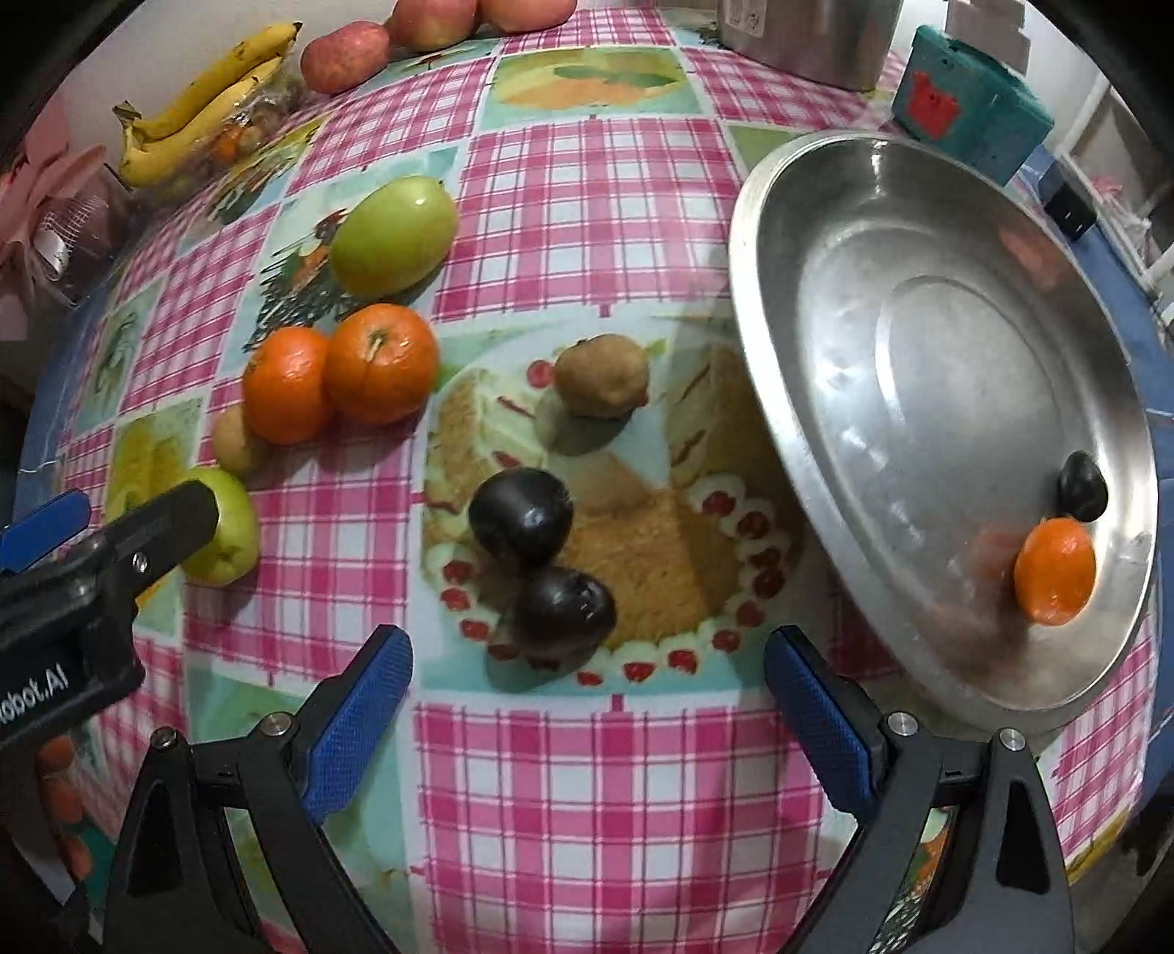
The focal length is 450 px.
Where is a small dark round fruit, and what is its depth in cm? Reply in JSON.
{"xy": [519, 514], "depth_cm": 10.7}
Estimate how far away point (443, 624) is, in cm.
12.5
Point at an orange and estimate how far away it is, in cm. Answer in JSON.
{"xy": [287, 409], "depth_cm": 11.7}
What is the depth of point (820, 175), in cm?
11.8
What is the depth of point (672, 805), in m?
0.106
